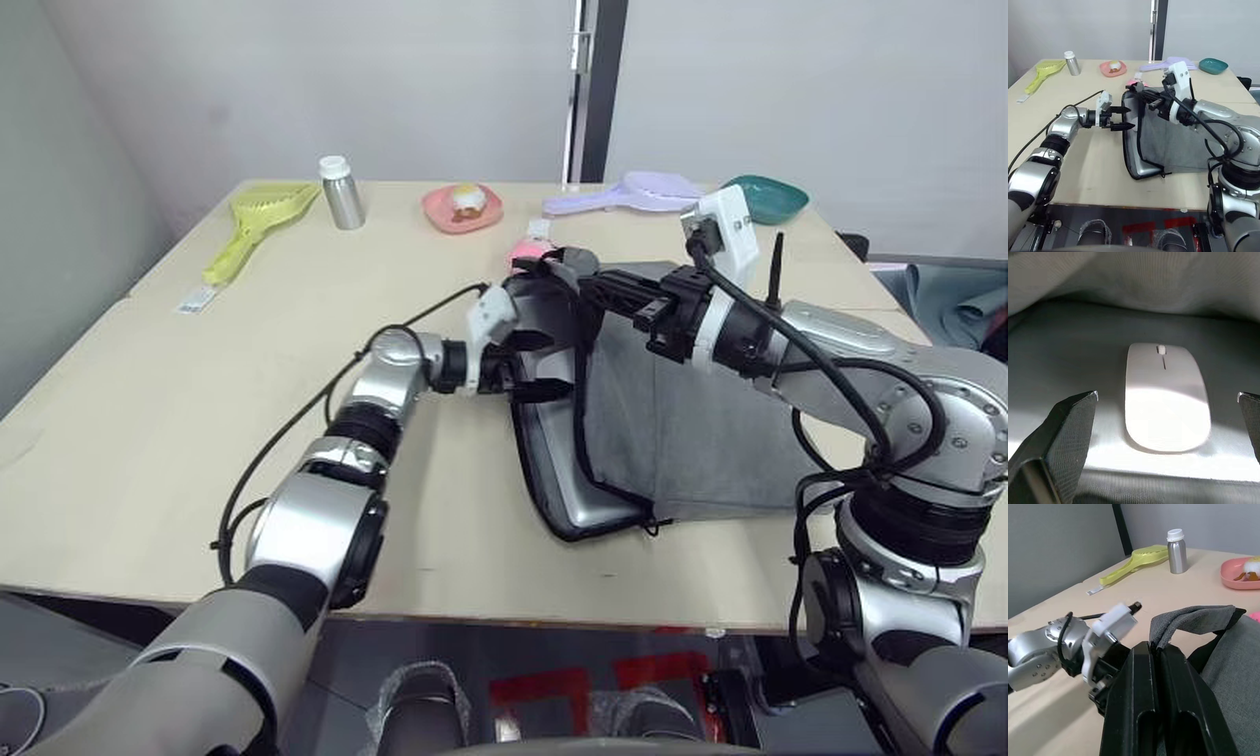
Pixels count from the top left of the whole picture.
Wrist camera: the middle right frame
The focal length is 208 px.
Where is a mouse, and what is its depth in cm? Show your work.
Position in the image: (1166, 397)
Endpoints: (1125, 398), (1207, 398)
Size in the image = 1207 - 1125 = 82 px
True size ≈ 5.5 cm
Distance = focal length * true size / size in the image = 208 * 5.5 / 82 = 14.0 cm
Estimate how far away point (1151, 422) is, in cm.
12.1
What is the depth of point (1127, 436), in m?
0.128
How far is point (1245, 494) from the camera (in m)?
0.109
